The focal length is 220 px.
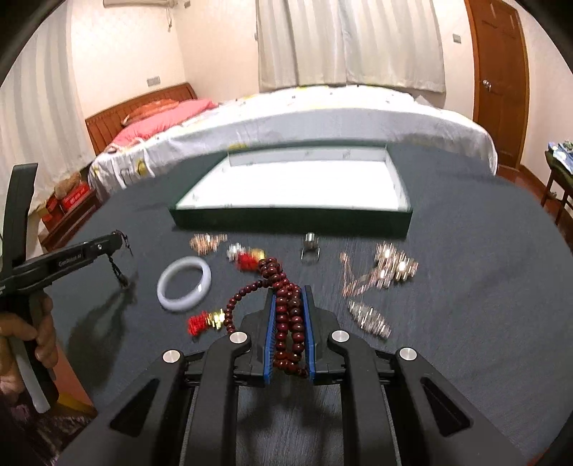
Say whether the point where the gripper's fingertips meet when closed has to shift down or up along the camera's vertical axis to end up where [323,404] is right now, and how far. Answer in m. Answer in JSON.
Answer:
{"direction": "down", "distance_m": 0.077}

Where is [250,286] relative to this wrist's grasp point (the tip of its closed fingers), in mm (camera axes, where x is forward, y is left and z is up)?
(12, 27, 6)

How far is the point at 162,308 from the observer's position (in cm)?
20.2

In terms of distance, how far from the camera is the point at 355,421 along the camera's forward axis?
0.128ft

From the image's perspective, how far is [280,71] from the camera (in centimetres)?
153.9

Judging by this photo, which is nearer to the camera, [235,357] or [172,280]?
[235,357]

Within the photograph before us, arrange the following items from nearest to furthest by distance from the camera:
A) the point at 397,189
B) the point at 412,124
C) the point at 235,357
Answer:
the point at 235,357 < the point at 397,189 < the point at 412,124

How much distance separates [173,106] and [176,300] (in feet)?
5.550

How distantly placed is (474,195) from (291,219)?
30.8cm

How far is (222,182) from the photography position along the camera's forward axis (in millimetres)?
402

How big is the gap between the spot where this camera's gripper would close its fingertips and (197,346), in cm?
10.7

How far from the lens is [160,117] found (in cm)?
112.4

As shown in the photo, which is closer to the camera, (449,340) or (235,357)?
(235,357)

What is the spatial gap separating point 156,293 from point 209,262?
7.6cm

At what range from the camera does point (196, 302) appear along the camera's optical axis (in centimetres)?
20.0

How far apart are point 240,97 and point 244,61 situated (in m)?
0.400

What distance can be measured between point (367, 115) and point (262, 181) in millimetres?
383

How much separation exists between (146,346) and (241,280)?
0.415 feet

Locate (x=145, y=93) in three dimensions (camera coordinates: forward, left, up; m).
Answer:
(1.312, 1.294, 1.315)

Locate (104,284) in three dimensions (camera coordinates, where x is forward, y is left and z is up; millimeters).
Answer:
(240, 280, -67)

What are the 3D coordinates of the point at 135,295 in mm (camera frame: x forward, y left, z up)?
(218, 192, -69)

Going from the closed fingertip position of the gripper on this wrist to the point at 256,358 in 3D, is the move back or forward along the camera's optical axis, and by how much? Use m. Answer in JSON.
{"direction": "back", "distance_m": 0.062}

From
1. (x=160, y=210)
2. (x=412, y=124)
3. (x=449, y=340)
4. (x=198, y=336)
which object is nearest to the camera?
(x=449, y=340)

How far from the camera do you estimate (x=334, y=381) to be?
62 millimetres

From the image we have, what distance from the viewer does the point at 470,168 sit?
358 mm

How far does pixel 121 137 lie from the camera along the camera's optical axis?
1043mm

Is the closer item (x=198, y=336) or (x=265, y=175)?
(x=198, y=336)
